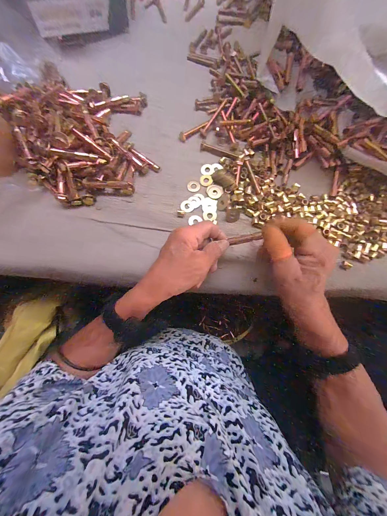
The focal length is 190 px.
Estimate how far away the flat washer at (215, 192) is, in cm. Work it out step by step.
Opposite edges: (206, 192), (223, 192)
Actual size: about 2.7 cm
Size in pixels = 223 - 206 = 17 px
Distance = focal length * actual size / size in pixels = 190 * 2.7 / 17 = 30.2 cm
